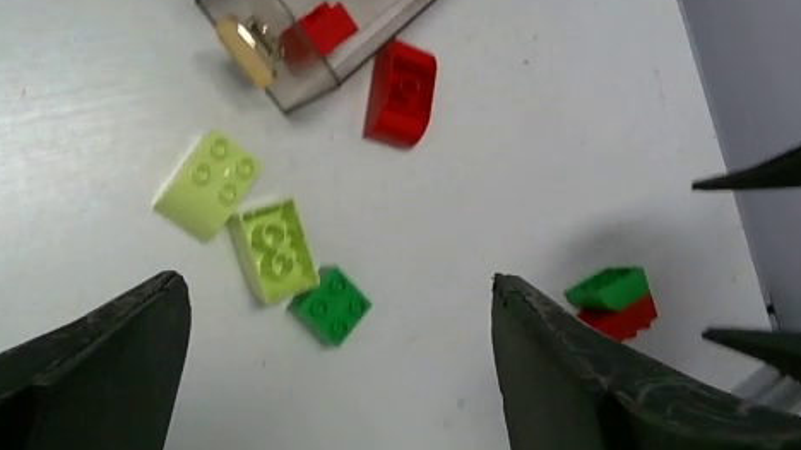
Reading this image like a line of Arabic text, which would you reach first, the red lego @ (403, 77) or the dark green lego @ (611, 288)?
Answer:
the dark green lego
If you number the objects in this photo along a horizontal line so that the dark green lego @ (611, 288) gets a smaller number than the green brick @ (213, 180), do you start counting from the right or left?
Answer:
right
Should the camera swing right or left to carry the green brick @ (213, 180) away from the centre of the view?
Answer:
right
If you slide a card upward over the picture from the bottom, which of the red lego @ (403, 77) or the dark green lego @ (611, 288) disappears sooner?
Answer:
the dark green lego
